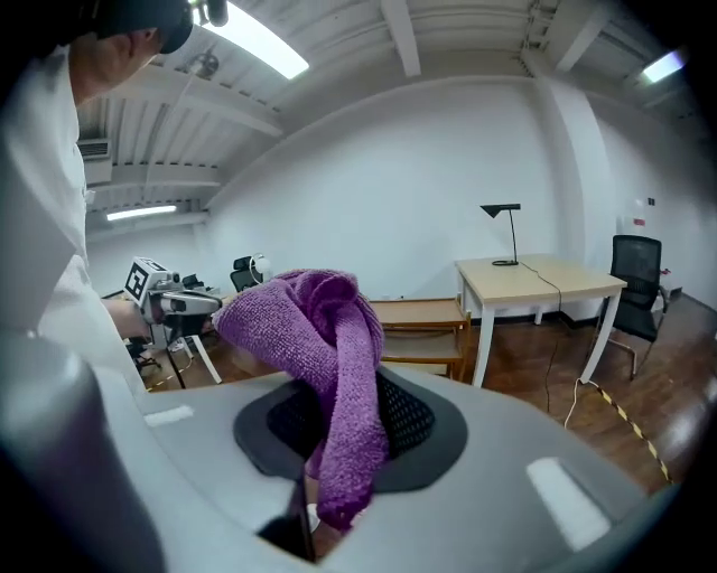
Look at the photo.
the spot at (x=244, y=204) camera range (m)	2.2
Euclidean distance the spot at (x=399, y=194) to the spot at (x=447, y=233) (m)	0.6
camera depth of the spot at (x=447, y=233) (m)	1.4
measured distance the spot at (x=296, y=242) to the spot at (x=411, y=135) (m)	1.7
